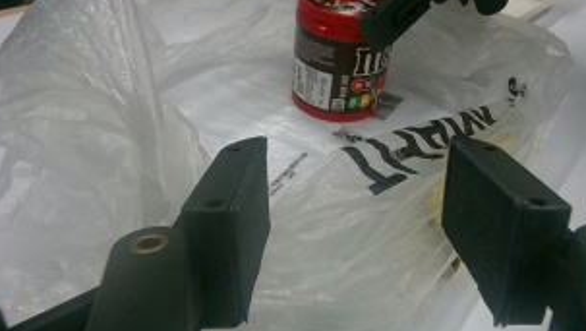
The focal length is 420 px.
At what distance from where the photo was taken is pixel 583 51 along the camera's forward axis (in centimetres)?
41.2

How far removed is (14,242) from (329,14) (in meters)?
0.19

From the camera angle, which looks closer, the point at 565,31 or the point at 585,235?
the point at 585,235

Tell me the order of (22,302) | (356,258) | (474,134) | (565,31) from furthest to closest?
(565,31) → (474,134) → (22,302) → (356,258)

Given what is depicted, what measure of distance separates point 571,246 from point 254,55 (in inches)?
11.86

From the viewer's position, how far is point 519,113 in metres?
0.21

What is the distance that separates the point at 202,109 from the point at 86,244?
13.3 centimetres

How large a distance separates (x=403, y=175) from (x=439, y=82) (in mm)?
179

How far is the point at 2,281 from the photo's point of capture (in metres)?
0.16

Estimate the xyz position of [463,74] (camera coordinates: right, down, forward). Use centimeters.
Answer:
(12.4, -6.6, 29.8)

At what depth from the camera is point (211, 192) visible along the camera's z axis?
8.2cm

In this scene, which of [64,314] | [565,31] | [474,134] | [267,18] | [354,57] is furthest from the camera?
[565,31]

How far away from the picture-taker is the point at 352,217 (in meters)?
0.14

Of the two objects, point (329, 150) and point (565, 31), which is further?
point (565, 31)

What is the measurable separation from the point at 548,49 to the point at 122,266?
0.31 m

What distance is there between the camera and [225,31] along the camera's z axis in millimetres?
328

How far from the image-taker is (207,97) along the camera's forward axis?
29.6 cm

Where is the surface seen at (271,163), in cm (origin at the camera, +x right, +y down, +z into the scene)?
(-1.2, -0.1, 25.1)

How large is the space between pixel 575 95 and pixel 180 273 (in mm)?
388

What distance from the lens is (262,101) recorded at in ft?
0.98

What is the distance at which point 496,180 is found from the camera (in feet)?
0.27

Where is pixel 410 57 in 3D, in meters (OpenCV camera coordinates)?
(0.089, -0.081, 0.311)

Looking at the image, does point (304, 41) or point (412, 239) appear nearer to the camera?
point (412, 239)
